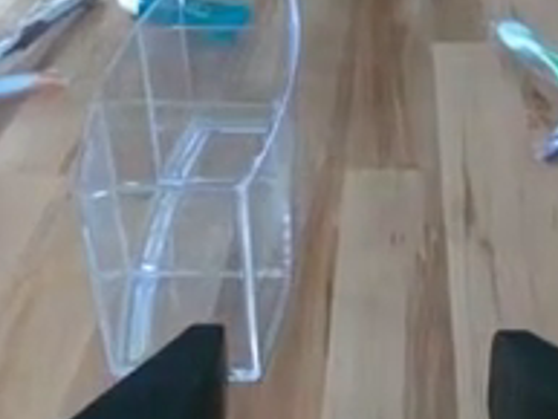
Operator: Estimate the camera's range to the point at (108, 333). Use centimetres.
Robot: 34.3
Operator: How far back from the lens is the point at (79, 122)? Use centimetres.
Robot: 48.5
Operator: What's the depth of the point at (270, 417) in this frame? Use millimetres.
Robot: 304
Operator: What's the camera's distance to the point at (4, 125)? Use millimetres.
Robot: 489
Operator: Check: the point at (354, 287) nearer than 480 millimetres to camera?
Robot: yes
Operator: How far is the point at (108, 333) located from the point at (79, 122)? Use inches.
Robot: 6.8
